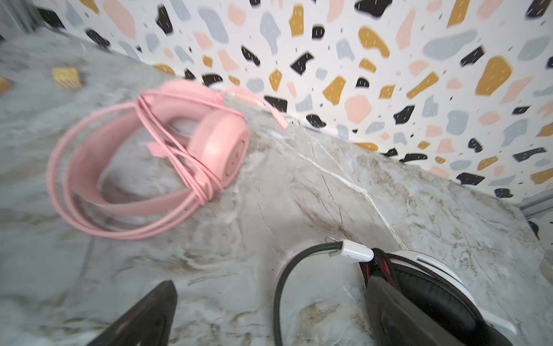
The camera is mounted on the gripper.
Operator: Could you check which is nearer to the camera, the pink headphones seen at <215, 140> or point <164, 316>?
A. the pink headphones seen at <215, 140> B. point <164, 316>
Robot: B
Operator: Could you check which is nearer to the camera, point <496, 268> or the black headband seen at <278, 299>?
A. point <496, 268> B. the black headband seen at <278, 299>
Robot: B
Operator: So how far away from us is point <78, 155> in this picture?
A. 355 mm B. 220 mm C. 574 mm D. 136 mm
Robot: B
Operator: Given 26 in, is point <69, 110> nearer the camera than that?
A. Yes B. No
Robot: A
